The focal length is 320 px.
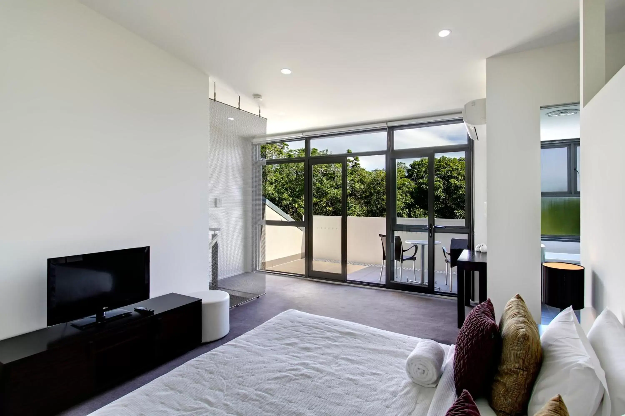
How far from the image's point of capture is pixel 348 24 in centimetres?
255

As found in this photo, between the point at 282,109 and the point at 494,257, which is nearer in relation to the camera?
the point at 494,257

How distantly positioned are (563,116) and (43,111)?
4.24 meters

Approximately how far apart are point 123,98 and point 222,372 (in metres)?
2.39

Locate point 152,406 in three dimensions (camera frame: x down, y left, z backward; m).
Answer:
(0.82, 0.66, -1.31)

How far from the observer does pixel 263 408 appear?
51.1 inches

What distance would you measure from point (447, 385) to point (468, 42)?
9.01 feet

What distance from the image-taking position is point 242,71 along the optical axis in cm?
341

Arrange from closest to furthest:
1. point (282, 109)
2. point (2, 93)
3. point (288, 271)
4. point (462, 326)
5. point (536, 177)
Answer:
point (462, 326), point (2, 93), point (536, 177), point (282, 109), point (288, 271)

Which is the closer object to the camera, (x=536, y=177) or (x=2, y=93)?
(x=2, y=93)

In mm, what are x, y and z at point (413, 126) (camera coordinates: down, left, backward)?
(-1283, -1599, -5020)

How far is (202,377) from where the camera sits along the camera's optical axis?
152cm

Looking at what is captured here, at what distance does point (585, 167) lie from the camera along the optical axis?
1.95 metres

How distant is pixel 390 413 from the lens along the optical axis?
1271mm

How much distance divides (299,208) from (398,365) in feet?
14.5

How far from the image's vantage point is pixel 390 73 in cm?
342

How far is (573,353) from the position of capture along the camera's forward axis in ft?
3.80

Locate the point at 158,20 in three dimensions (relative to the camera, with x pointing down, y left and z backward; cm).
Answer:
(-150, 123, -254)

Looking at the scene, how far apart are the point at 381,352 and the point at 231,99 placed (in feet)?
12.2

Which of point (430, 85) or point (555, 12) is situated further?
point (430, 85)

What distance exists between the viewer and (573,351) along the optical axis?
1.17m

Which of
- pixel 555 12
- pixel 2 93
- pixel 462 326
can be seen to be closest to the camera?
pixel 462 326

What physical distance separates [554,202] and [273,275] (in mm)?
4528
